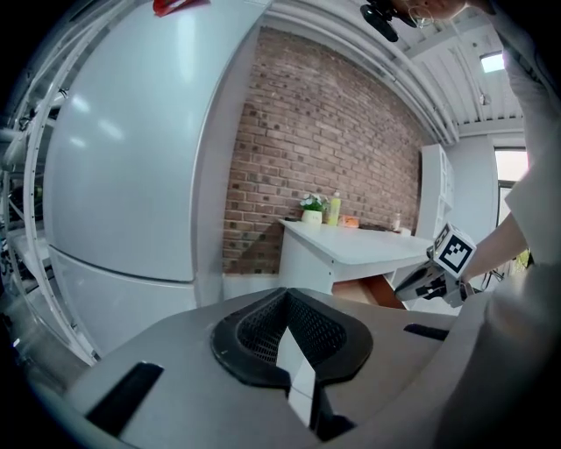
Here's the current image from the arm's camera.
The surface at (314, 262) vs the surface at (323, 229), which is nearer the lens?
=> surface at (314, 262)
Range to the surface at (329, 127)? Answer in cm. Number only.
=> 81.3
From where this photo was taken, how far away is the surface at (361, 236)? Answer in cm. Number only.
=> 58.8
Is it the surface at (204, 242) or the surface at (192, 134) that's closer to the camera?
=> surface at (192, 134)
